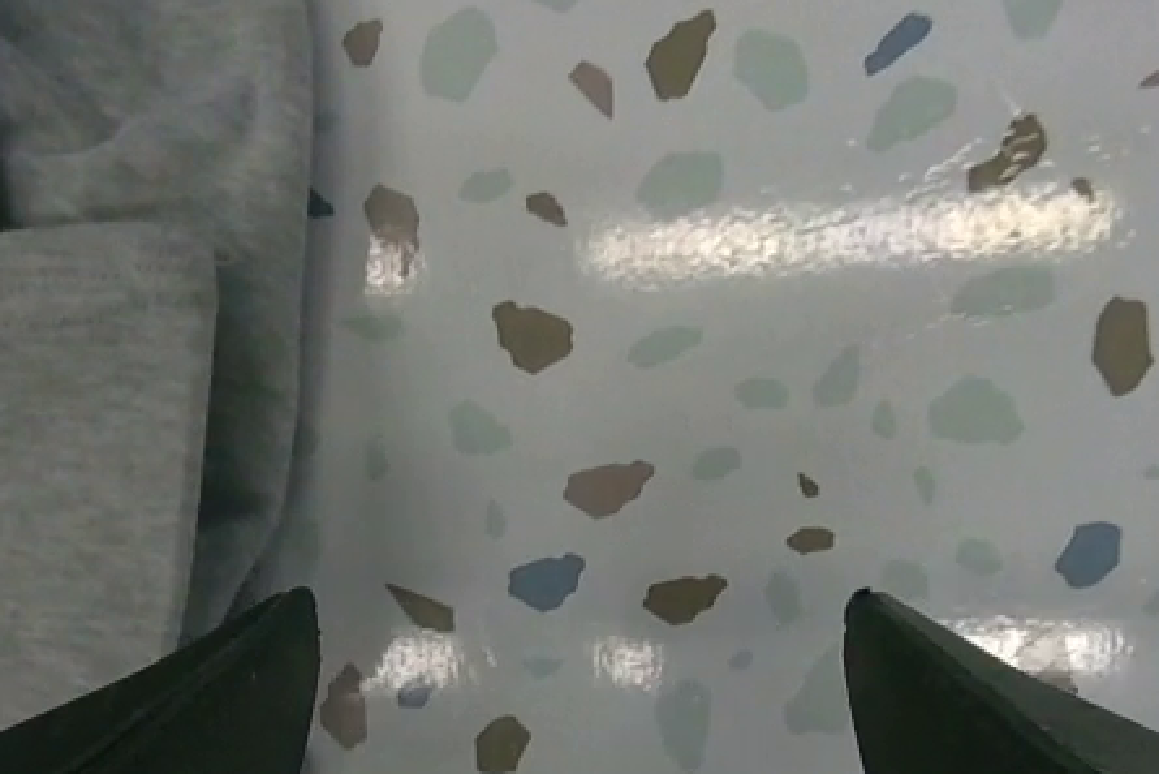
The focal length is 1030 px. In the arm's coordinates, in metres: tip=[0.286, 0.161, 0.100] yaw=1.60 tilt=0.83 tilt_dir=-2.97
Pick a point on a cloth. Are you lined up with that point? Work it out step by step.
Cloth: pixel (22, 69)
Spot straight below the gripper: (640, 553)
Offset right in the image ≈ -0.121 m
Offset up in the image ≈ 0.102 m
Image right, in the arm's axes = (cos(yaw), sin(yaw)) = (cos(1.60), sin(1.60)) = (-0.029, 1.000)
Image up, in the arm's axes = (-sin(yaw), cos(yaw)) = (-1.000, -0.029)
Move = offset right · image right + offset up · image up = -0.121 · (-0.029, 1.000) + 0.102 · (-1.000, -0.029) = (-0.098, -0.124) m
Goal = tip + move = (0.286, 0.161) + (-0.098, -0.124) = (0.188, 0.037) m
Length of the move = √((-0.098)² + (-0.124)²) = 0.158 m
Lined up (within 0.02 m)? 0.158 ≥ 0.02, so no
